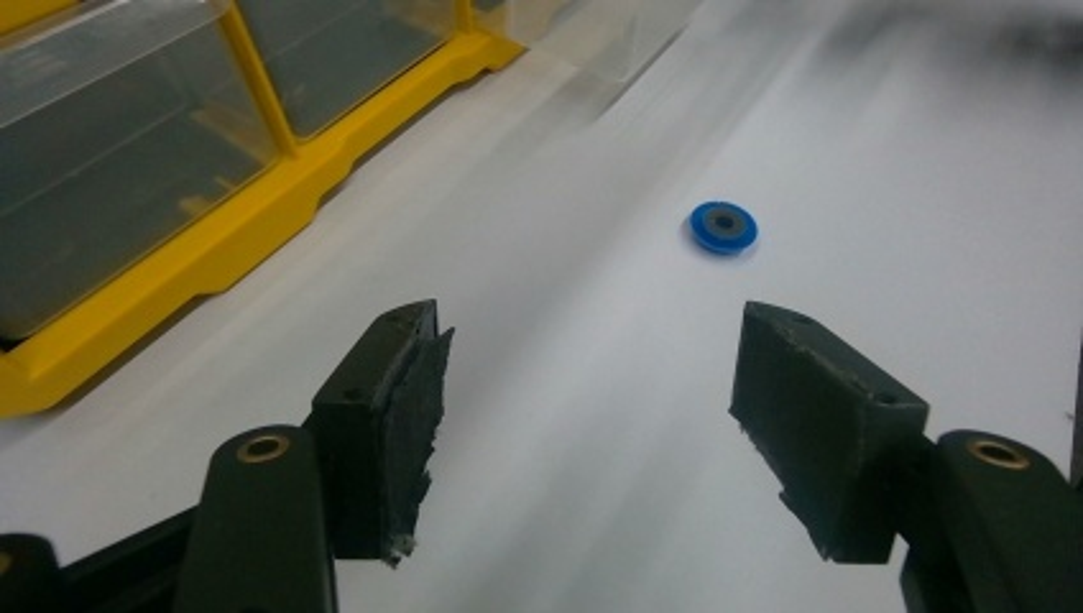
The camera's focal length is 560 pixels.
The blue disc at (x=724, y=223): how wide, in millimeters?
27 mm
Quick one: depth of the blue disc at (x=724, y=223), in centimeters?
24.6 cm
